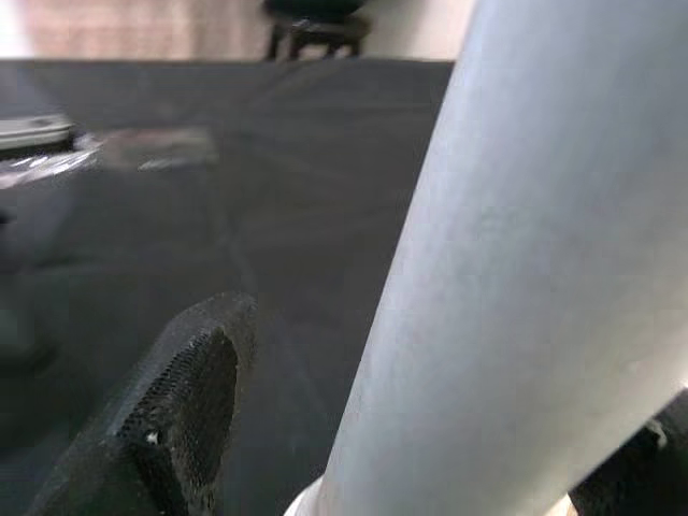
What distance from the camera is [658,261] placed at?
0.156 feet

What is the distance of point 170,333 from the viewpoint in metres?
0.077

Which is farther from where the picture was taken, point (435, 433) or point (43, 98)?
point (43, 98)

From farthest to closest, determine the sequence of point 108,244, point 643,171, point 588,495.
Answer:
1. point 108,244
2. point 588,495
3. point 643,171

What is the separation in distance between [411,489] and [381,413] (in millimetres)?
13

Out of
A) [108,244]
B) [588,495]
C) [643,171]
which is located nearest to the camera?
[643,171]

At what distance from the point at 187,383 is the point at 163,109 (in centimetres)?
41.9

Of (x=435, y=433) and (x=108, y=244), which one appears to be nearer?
(x=435, y=433)

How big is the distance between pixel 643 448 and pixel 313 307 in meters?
0.230

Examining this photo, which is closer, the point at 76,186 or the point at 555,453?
the point at 555,453

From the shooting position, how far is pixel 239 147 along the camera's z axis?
40.7 centimetres

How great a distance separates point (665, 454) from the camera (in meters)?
0.061

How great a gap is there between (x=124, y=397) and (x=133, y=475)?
0.011 metres

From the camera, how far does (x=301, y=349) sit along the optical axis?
256 millimetres

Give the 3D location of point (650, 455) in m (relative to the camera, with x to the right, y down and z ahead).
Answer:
(0.043, 0.029, 0.062)

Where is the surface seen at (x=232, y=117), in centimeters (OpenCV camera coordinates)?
(-11.4, -13.8, 44.4)

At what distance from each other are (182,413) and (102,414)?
12mm

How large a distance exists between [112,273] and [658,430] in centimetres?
27.8

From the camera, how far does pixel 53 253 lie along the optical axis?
0.266 metres

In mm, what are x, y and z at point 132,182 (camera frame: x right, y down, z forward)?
(-162, -54, 333)

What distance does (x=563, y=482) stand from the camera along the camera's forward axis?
0.066 metres

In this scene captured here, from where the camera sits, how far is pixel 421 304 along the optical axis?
6.0 centimetres

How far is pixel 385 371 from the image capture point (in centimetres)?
6.8
